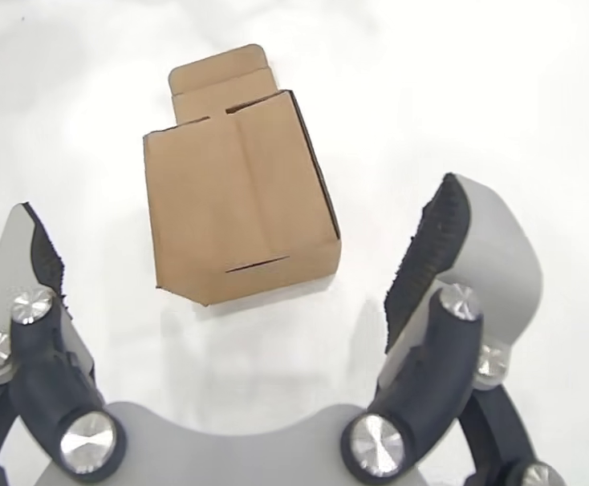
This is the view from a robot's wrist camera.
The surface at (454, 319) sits 7.9 cm from the camera.
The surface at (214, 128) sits 18.5 cm from the camera.
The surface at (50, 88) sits 30.2 cm from the camera.
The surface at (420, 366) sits 7.4 cm from the camera.
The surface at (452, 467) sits 21.3 cm from the camera.
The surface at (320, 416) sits 6.7 cm from the camera.
